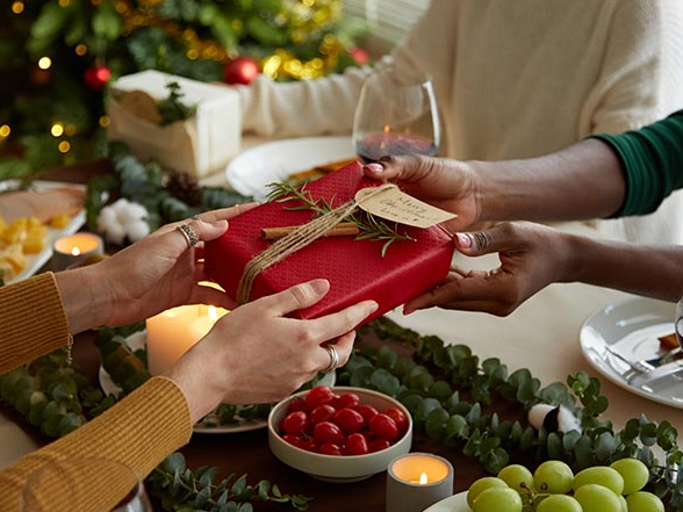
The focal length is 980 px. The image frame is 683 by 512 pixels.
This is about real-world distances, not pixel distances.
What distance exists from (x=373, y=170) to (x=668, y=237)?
1087 mm

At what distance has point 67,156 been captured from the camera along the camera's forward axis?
11.8ft

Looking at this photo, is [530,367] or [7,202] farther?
[7,202]

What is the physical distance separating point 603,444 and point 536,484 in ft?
0.67

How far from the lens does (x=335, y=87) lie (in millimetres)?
2329

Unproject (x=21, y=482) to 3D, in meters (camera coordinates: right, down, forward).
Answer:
(-0.28, 0.20, 0.87)

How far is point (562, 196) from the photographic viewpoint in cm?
175

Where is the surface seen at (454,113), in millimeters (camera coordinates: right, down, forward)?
(295, -372, 2533)

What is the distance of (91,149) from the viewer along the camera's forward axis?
363 centimetres

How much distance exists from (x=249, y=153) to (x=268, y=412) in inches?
38.9

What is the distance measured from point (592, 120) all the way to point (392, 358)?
1.03 metres

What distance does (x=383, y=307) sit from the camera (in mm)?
1128

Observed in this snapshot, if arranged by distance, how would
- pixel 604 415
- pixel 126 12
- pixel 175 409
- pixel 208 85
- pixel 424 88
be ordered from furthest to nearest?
1. pixel 126 12
2. pixel 208 85
3. pixel 424 88
4. pixel 604 415
5. pixel 175 409

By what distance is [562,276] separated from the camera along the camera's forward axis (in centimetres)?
140

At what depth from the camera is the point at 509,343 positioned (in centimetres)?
145

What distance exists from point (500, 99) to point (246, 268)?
1415 mm

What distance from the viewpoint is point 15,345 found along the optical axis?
1164 mm

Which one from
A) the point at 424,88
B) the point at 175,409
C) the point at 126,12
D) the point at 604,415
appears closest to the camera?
the point at 175,409

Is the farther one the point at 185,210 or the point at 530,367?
the point at 185,210

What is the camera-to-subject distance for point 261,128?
2.28m

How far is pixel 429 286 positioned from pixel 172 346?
0.34 m

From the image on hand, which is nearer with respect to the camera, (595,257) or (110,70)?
(595,257)

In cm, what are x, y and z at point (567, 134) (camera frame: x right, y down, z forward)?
(52, -28, 223)
